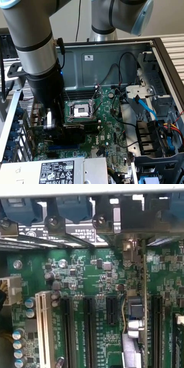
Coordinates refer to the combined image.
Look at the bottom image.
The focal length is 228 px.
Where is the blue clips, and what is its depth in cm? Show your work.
Location: (72, 207)
Edges: (58, 210), (91, 209)
Span in the image = sqrt((91 - 58)^2 + (210 - 209)^2) = 33 px
Physical span: about 1.2 cm
Depth = focal length * physical span / span in the image = 228 * 1.2 / 33 = 8.3 cm
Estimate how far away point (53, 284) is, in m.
0.206
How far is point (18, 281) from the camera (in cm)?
20.2
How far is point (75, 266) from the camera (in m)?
0.206
